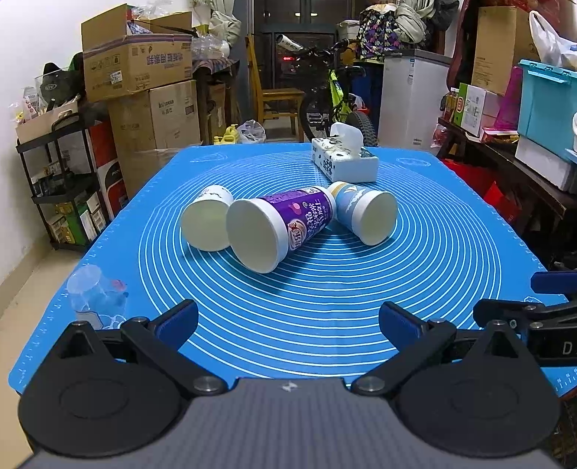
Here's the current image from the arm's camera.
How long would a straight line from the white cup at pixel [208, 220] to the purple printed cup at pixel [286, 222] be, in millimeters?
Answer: Around 97 mm, point to point.
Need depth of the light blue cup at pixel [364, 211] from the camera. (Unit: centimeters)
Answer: Its depth is about 30.7 cm.
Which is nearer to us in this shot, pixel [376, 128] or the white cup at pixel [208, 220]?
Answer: Going with the white cup at pixel [208, 220].
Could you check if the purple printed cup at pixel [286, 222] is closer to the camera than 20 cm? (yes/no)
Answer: No
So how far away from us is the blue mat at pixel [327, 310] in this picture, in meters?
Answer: I'd say 0.259 m.
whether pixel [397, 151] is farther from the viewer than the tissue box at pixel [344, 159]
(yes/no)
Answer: Yes
